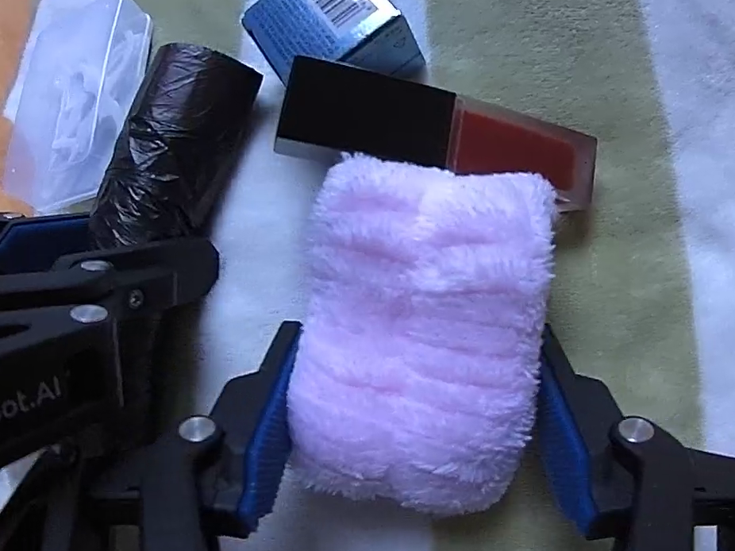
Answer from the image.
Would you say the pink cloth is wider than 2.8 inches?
nope
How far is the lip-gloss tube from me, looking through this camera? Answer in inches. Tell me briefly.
Somewhere near 4.5 inches.
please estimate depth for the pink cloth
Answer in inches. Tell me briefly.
I'd say 3.5 inches.
